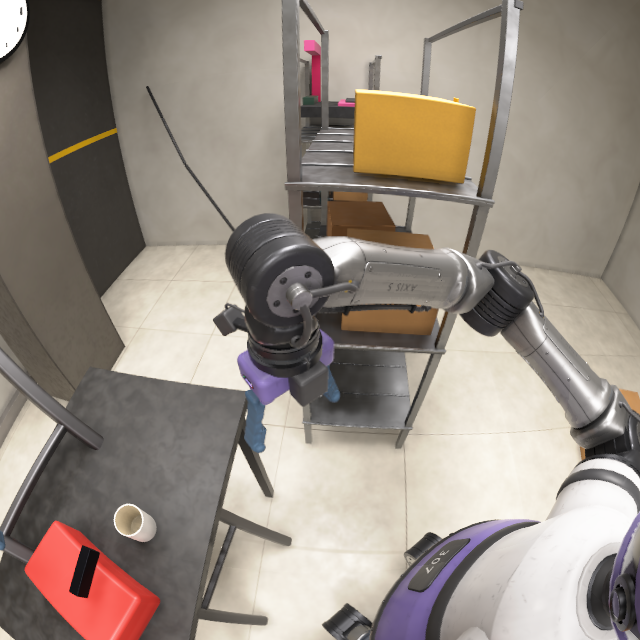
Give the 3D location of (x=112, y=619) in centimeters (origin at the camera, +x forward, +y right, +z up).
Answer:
(29.0, -35.1, -50.6)

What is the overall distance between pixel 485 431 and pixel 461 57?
2.510 metres

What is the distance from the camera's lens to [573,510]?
0.769 feet

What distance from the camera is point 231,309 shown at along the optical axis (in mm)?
331

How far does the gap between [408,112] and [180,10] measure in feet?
8.024

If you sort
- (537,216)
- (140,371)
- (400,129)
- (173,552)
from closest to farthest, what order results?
1. (173,552)
2. (400,129)
3. (140,371)
4. (537,216)

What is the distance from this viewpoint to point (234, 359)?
1893 mm

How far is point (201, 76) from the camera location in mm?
1888

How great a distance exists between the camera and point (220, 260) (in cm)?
273.8

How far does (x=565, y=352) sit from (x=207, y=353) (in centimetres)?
189.8

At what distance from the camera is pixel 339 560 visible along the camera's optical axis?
1067 mm

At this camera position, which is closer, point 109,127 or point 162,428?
point 162,428

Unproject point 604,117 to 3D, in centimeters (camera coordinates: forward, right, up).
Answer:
(159.5, 245.3, 174.6)

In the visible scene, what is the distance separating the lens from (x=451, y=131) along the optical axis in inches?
24.20

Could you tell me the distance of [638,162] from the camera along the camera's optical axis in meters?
1.728

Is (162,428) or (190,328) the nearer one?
(162,428)

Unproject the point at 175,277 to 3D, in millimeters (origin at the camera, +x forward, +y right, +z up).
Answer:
(2559, -1239, 364)

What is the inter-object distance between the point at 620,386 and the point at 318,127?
294.7 centimetres

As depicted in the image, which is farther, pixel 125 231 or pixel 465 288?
pixel 125 231

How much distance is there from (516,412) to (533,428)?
144mm

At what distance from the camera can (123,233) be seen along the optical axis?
259.6 cm

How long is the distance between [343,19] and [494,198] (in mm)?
1882

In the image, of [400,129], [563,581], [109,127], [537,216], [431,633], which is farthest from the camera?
[537,216]
